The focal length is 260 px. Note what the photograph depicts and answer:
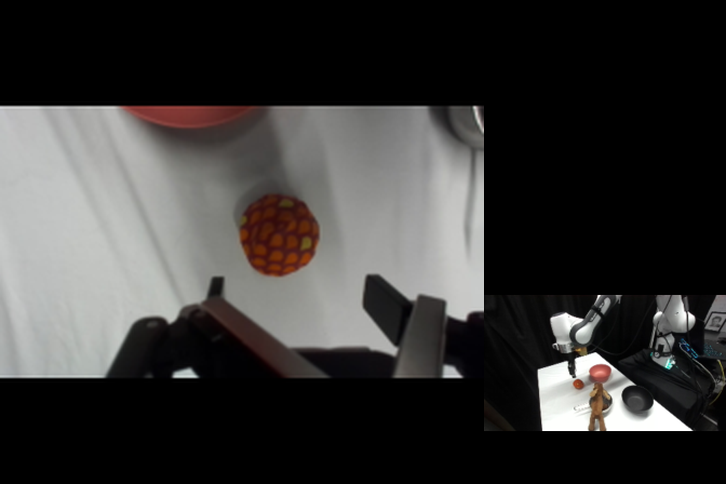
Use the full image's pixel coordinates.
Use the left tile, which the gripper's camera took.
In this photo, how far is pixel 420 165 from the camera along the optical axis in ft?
0.814

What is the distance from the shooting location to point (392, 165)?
24.8 centimetres

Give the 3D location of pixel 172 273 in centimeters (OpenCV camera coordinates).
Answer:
(-7.7, 3.1, 28.4)

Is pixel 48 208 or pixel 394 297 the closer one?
pixel 394 297

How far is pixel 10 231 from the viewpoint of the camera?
0.270m

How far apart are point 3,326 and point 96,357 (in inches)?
4.32

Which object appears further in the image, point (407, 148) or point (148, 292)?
point (148, 292)

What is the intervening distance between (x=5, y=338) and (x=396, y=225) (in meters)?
0.458

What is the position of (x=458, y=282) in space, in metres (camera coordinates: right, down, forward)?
(0.235, 0.040, 0.284)

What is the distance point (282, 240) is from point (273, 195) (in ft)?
0.144

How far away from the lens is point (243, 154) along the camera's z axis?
247 mm

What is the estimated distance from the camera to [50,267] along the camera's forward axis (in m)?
0.282

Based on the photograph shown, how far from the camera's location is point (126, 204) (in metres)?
0.261

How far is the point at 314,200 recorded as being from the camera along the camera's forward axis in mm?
259

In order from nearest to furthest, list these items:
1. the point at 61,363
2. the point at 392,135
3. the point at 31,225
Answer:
the point at 392,135 < the point at 31,225 < the point at 61,363

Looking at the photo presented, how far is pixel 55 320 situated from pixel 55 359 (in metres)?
0.056

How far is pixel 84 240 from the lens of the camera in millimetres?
273

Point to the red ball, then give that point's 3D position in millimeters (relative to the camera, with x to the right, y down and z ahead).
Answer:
(279, 234), at (31, -9, 216)
